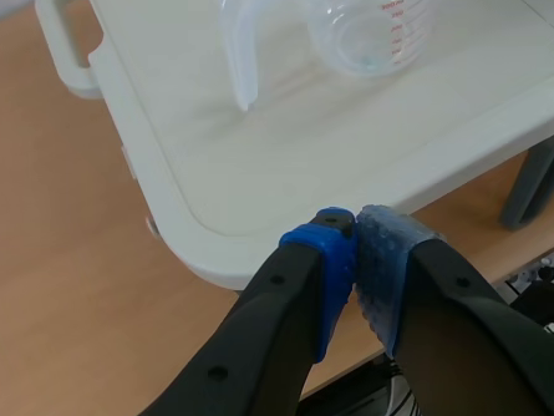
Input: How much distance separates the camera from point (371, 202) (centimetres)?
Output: about 26.9cm
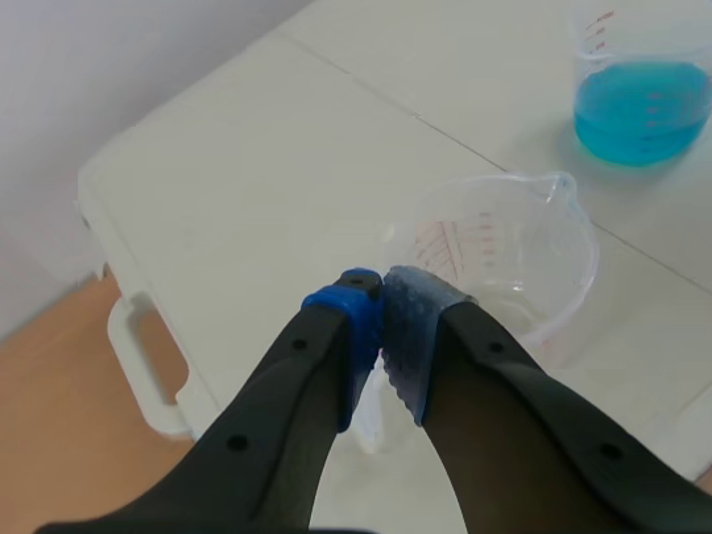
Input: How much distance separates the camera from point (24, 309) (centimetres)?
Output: about 72.9cm
